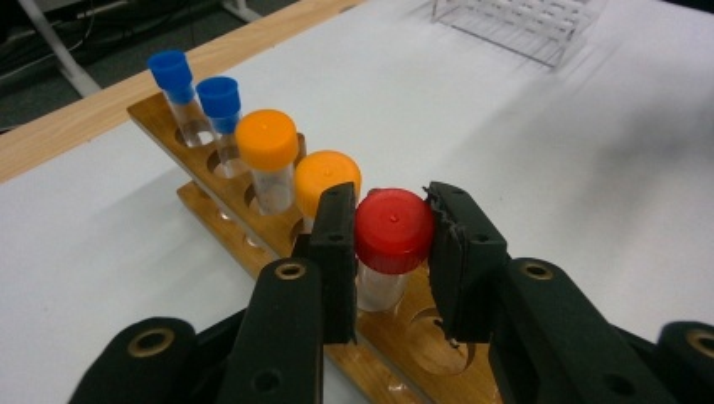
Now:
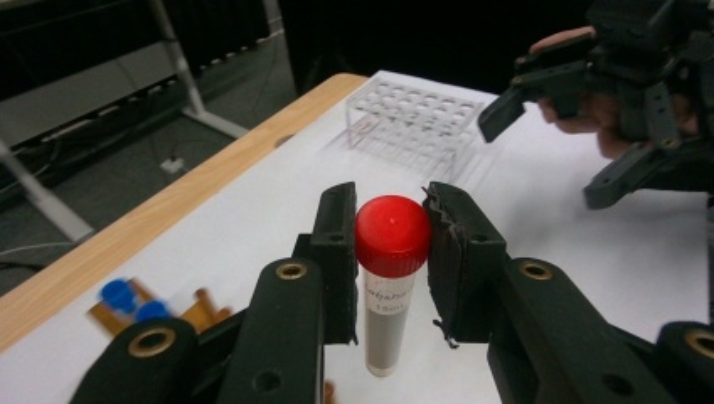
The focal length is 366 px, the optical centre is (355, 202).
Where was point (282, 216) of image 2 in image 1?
[349, 79]
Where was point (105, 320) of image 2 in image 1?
[147, 120]
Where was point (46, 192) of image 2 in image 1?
[79, 69]
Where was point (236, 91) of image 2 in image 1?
out of view
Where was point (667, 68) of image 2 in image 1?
out of view
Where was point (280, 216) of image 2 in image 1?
[347, 78]
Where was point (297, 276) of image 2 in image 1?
on the gripper
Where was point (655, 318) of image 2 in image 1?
out of view
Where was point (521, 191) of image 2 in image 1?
[644, 91]
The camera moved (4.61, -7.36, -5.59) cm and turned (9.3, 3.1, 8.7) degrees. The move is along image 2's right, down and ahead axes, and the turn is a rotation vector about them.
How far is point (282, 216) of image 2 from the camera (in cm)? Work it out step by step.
Match in image 1: (349, 79)
Lens distortion: small
With the camera's turn undone = (349, 79) rotated by (-9.3, -3.1, -8.7) degrees = (316, 145)
Disparity in y = 145 − 216 = -71 px
Pixels from centre = 145 − 202 = -57 px
Depth = (focal length × move down − pixels from centre × move ahead) ÷ disparity = (366 × (-7.36) − (-57) × (-5.59)) ÷ (-71) = (-2693.76 − 318.63) ÷ (-71) = -3012.39 ÷ (-71) = 42.4 cm
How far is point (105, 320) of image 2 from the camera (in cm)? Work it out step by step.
Match in image 1: (147, 120)
Lens distortion: small
With the camera's turn undone = (147, 120) rotated by (-9.3, -3.1, -8.7) degrees = (118, 213)
Disparity in y = 213 − 320 = -107 px
Pixels from centre = 213 − 202 = 11 px
Depth = (focal length × move down − pixels from centre × move ahead) ÷ disparity = (366 × (-7.36) − 11 × (-5.59)) ÷ (-107) = (-2693.76 − (-61.49)) ÷ (-107) = -2632.27 ÷ (-107) = 24.6 cm
